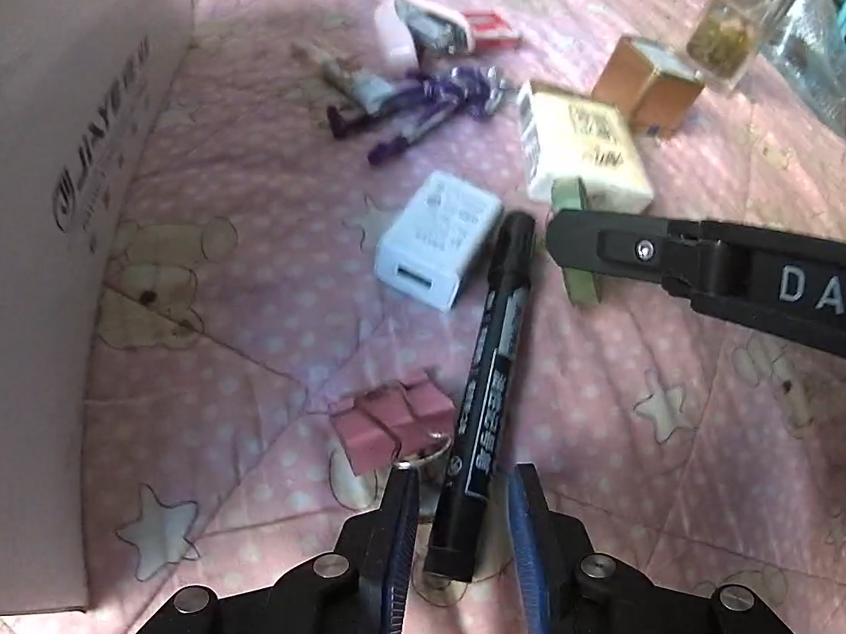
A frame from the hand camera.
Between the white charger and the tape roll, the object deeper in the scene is the tape roll.
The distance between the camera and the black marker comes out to one hundred thirty-nine millimetres.
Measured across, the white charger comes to thirty millimetres.
